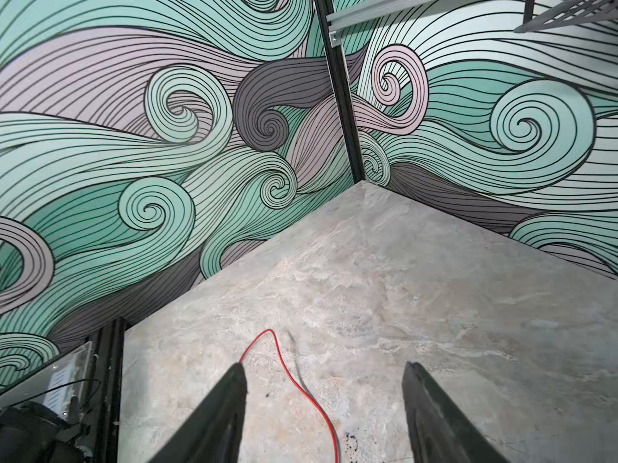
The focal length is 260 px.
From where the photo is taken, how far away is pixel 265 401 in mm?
395

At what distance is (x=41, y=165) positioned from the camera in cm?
49.9

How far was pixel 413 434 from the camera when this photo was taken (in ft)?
0.270

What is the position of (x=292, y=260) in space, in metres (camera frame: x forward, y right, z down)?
(0.619, -0.036, 0.063)

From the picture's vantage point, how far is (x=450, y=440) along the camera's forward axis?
6.0 centimetres

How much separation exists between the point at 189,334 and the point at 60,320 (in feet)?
1.010

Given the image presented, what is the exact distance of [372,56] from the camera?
57.8cm

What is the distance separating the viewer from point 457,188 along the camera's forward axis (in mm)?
547

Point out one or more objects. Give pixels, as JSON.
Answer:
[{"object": "red cable", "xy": [271, 330]}]

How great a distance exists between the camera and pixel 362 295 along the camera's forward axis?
1.572ft

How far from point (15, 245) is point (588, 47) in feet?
3.107

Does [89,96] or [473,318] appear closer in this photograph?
[473,318]

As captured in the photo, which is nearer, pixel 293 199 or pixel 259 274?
pixel 259 274

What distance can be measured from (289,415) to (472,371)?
25.3 cm

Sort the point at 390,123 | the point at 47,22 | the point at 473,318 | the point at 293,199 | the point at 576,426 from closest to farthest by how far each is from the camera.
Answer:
the point at 576,426, the point at 473,318, the point at 47,22, the point at 390,123, the point at 293,199

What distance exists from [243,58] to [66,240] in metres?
0.510

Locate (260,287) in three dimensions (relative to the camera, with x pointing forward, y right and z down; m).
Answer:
(0.583, -0.103, 0.115)

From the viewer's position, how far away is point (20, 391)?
0.583 meters
